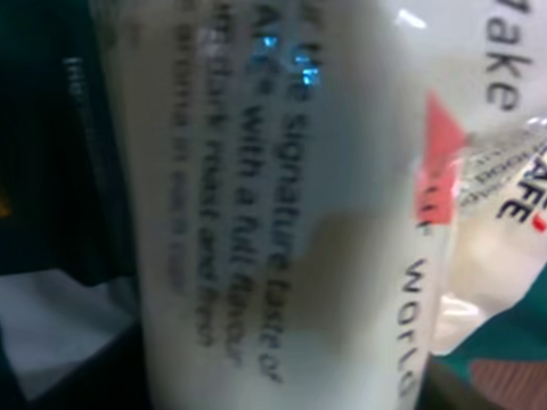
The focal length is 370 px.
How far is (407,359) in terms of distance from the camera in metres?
0.06

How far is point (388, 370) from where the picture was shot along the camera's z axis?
0.06m

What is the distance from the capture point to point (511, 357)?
130 millimetres

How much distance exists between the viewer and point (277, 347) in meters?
0.05

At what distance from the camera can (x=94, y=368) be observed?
0.217 ft

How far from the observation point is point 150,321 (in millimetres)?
57

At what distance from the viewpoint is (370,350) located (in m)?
0.05

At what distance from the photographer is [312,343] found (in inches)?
1.99
